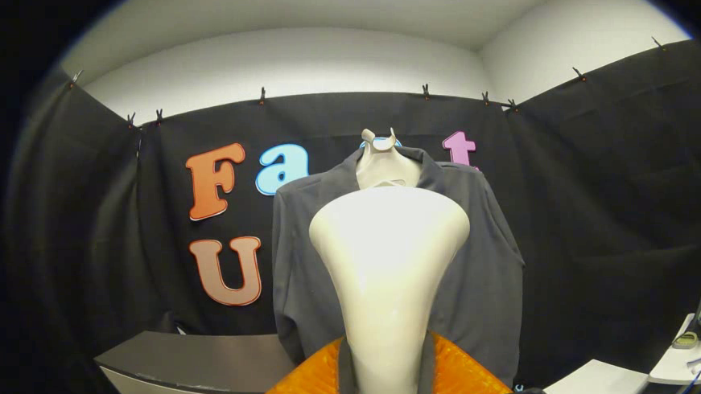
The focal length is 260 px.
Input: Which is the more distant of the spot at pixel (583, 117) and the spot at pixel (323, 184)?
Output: The spot at pixel (583, 117), I'd say.
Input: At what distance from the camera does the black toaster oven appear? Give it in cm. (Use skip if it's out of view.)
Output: skip
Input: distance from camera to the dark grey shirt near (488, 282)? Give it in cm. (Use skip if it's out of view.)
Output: 40.9 centimeters, roughly.
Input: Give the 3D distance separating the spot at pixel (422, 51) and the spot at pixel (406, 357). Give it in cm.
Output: Estimated: 229.4 centimeters.
